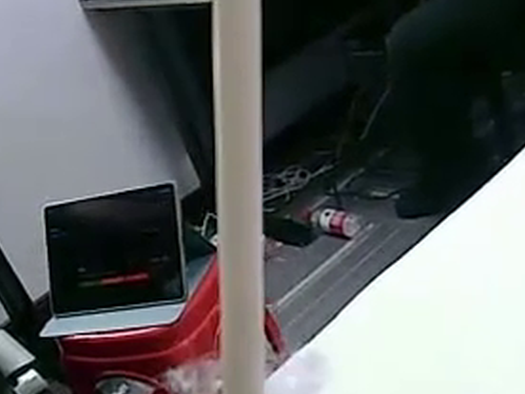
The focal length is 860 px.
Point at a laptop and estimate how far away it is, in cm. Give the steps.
Position in the image: (115, 246)
Opposite edges: (102, 196), (117, 329)
Apparent size = sqrt((117 - 102)^2 + (329 - 196)^2) = 134 px
Real size: about 21.2 cm
Depth = focal length * real size / apparent size = 860 * 21.2 / 134 = 136.1 cm
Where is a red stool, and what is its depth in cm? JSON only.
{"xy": [139, 354], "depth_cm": 130.7}
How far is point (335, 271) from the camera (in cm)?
210.8
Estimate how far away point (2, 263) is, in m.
1.876
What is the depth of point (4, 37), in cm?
203.1
